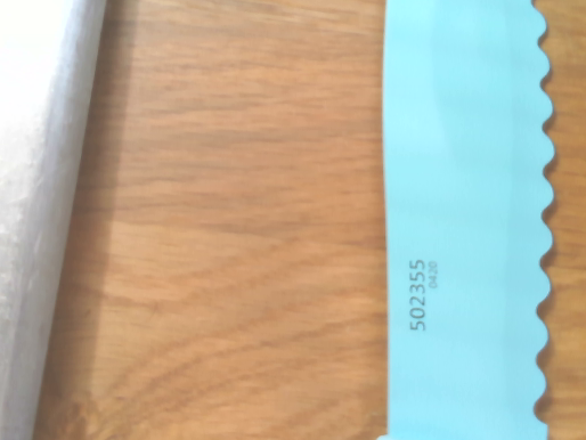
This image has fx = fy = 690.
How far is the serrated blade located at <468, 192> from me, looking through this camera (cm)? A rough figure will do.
The serrated blade located at <468, 192> sits about 15 cm away.
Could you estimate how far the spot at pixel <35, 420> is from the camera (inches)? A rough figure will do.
That's 6 in.
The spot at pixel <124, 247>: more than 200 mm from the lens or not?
no
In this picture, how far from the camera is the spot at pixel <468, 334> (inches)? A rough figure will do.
I'd estimate 6 in.
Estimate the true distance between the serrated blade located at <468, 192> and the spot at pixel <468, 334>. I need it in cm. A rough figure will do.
That's roughly 3 cm.
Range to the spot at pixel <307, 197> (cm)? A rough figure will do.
Approximately 15 cm.
